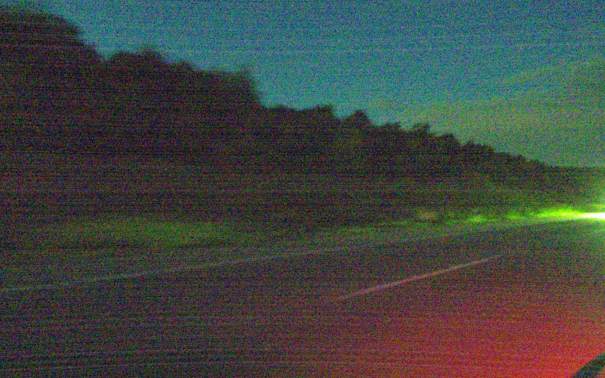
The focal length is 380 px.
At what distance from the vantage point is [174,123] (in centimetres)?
2318

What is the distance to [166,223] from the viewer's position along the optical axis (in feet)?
40.6

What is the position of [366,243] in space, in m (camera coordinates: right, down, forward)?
(2.15, 1.77, 12.96)

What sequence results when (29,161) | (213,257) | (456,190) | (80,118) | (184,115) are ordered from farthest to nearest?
(456,190)
(184,115)
(80,118)
(29,161)
(213,257)

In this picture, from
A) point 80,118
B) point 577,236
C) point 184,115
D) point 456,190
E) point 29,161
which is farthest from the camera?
point 456,190

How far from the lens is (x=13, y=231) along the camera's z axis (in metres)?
9.40

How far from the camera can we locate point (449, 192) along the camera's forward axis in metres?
35.6

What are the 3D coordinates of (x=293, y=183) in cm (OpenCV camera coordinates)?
(-56, -30, 2192)

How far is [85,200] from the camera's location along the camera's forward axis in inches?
517

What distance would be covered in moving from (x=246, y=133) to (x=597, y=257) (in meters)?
21.7

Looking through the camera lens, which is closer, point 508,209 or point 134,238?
point 134,238

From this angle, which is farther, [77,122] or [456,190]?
[456,190]

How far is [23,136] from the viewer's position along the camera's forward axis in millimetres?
16698

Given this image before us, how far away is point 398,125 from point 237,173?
57.0 meters

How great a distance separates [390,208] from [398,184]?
6.47 metres

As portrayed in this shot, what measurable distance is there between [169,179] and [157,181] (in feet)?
1.73

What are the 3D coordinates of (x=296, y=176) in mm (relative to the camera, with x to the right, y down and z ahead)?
(-438, -788, 23800)

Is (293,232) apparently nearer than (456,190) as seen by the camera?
Yes

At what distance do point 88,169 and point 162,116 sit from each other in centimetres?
1782

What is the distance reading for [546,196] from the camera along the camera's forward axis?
56.0m

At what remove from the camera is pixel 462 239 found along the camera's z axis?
14496 mm

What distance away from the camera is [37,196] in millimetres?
12077

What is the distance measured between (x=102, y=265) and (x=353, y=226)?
41.7 feet
